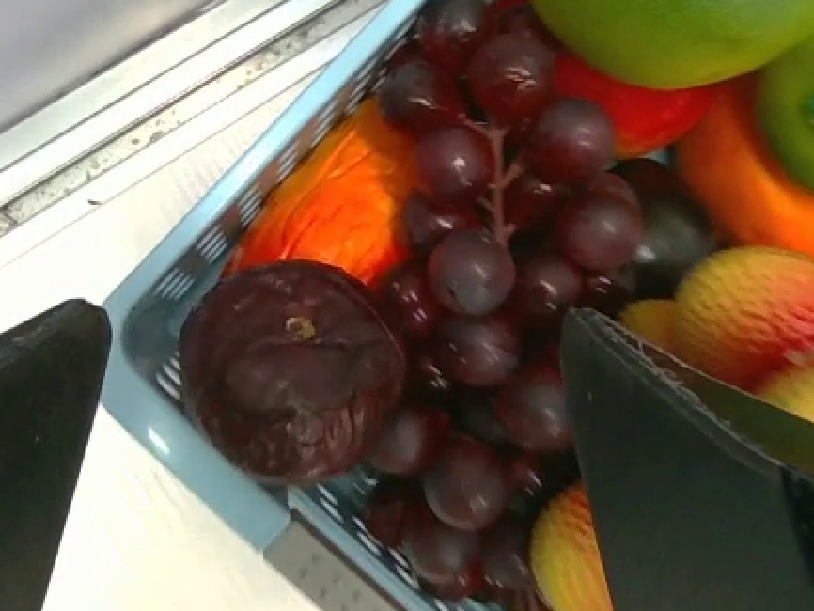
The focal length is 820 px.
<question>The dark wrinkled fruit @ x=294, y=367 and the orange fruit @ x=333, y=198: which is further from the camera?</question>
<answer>the orange fruit</answer>
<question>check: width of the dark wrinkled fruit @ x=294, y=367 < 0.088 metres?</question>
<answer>yes</answer>
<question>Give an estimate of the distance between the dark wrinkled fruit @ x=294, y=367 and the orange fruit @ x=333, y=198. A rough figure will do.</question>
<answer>approx. 0.06 metres</answer>
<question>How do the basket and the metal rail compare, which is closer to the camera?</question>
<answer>the basket</answer>
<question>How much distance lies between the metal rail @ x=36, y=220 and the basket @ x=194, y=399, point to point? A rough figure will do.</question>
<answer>approx. 0.13 metres</answer>
